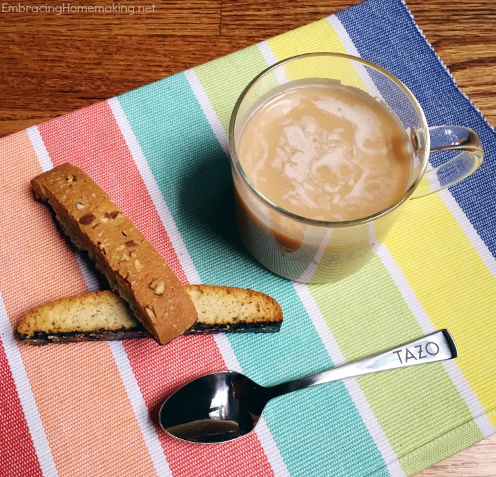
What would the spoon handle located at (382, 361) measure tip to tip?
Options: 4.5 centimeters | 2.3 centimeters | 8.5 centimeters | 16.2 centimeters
8.5 centimeters

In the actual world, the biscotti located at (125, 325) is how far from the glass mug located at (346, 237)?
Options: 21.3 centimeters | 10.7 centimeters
10.7 centimeters

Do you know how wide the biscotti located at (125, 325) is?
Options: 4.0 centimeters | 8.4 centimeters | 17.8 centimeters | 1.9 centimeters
1.9 centimeters

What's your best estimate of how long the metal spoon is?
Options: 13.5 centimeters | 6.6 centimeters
13.5 centimeters

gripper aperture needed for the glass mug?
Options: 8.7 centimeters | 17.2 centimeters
8.7 centimeters

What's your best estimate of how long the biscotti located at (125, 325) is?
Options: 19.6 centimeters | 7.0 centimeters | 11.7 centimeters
11.7 centimeters

